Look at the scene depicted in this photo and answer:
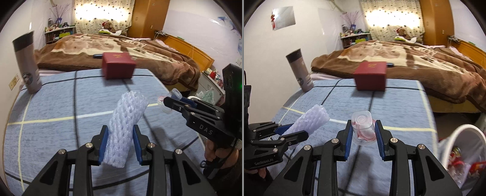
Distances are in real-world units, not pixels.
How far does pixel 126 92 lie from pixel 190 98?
29.8 centimetres

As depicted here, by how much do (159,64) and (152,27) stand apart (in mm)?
1645

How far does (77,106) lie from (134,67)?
0.219 meters

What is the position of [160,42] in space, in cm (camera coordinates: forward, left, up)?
(140.4, -78.9, 121.7)

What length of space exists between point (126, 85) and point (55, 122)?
0.233m

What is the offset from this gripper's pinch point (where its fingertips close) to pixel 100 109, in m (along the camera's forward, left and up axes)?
(0.088, 0.046, 0.022)

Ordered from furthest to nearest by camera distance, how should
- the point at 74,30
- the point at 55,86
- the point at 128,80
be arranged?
the point at 74,30 → the point at 128,80 → the point at 55,86

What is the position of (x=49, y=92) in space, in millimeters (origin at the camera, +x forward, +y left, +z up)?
(224, 217, 38)

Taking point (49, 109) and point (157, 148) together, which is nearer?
point (157, 148)

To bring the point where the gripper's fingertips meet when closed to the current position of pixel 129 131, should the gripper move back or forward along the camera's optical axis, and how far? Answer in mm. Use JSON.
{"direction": "back", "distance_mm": 21}

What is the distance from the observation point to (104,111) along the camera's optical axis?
21.8 centimetres

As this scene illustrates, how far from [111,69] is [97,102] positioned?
0.384ft

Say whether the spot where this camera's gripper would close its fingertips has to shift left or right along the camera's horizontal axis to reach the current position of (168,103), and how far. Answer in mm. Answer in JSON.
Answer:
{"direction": "right", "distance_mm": 88}

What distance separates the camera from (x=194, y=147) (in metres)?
0.176

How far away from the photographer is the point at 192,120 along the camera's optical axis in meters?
0.089

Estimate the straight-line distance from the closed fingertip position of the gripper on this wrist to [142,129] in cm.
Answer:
8.9

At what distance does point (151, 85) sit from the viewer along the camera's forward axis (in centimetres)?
32.3

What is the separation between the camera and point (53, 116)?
17.9 cm

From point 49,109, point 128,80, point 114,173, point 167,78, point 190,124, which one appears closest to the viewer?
point 190,124

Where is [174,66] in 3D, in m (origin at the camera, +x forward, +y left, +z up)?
(0.710, -0.508, 0.353)

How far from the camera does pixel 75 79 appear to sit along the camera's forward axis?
0.278 metres

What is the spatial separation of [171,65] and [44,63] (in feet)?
3.120

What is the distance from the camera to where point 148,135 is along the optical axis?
193 millimetres

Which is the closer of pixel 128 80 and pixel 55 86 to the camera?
pixel 55 86

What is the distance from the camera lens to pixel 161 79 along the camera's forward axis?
653 millimetres

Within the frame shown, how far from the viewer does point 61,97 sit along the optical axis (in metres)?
0.221
